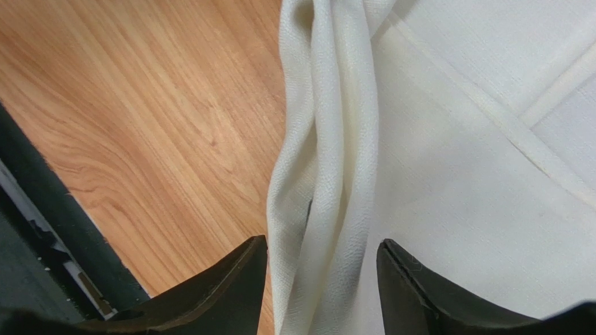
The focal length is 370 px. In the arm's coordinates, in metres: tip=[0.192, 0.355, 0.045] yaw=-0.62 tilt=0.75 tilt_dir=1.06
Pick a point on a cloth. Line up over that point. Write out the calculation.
Cloth: at (487, 144)
Going straight down, the gripper lands at: (319, 247)
Offset right in the picture: about 0.072 m
Offset up in the picture: about 0.040 m
Picture right, in the arm's axes = (cos(yaw), sin(yaw)) = (cos(-0.62), sin(-0.62)) = (0.814, -0.581)
Picture up, in the arm's axes = (-sin(yaw), cos(yaw)) = (0.581, 0.814)
Move = offset right * picture right + offset up * picture up = 0.072 * (0.814, -0.581) + 0.040 * (0.581, 0.814) = (0.082, -0.009) m
New position = tip + move = (0.192, 0.355) + (0.082, -0.009) = (0.274, 0.346) m
Distance to move = sqrt(0.082^2 + (-0.009)^2) = 0.082 m
Lined up already (within 0.02 m)? 0.082 >= 0.02, so no
